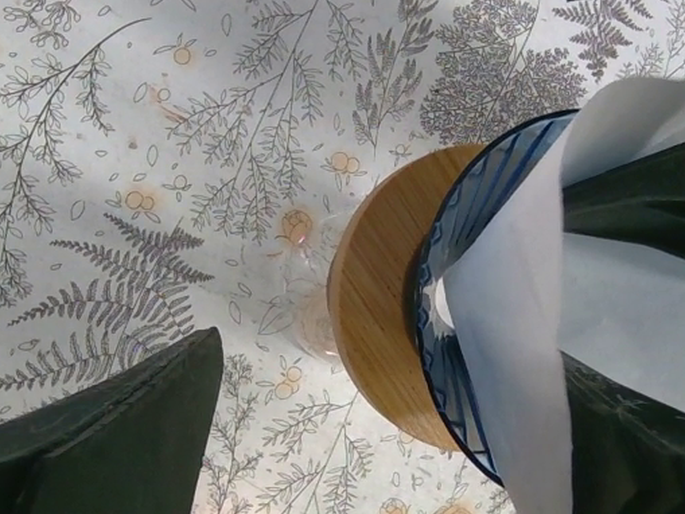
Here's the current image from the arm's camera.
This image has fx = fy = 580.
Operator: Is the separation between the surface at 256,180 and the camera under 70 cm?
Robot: Yes
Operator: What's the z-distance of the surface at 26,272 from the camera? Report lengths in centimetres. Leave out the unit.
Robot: 28.6
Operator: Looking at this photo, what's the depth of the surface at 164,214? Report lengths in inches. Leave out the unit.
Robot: 11.9
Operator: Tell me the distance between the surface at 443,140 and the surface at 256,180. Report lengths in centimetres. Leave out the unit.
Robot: 11.3
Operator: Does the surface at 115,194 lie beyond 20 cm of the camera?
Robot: Yes
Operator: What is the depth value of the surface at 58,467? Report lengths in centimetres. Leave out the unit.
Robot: 7.4
